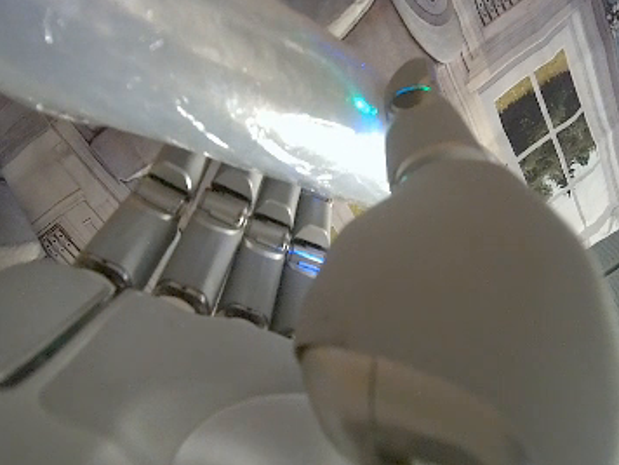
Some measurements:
Of the two, the spot at 597,58 and the spot at 317,13, the farther is the spot at 597,58.
Of the two, the spot at 586,9 and the spot at 94,185, the farther is the spot at 586,9.
Of the two, the spot at 25,195 and the spot at 477,91, the farther is the spot at 477,91.
The camera is separated from the spot at 512,9 by 695 mm.
The direct distance between the spot at 512,9 and the spot at 25,195 works out to 871 mm.
